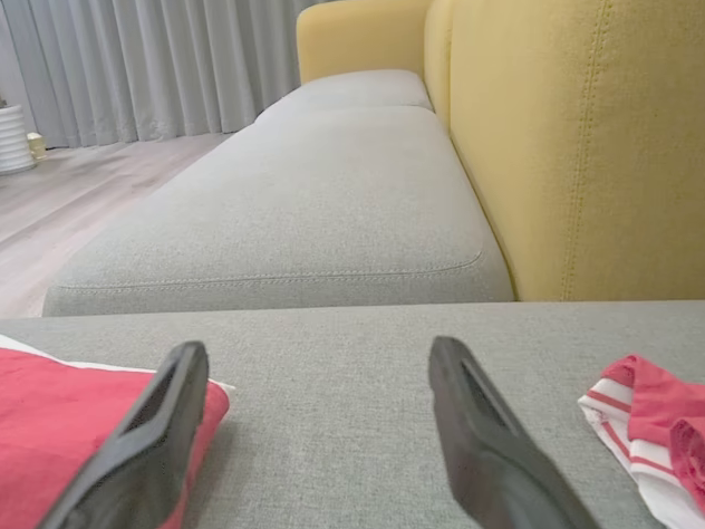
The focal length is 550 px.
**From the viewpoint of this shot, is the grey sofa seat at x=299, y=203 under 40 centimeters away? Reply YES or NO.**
NO

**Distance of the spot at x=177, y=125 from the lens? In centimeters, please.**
382.8 centimeters

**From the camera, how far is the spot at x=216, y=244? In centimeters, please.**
64.2 centimeters

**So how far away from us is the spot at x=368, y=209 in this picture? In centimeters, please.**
68.9 centimeters

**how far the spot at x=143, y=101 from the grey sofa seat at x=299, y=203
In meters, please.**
3.513 meters

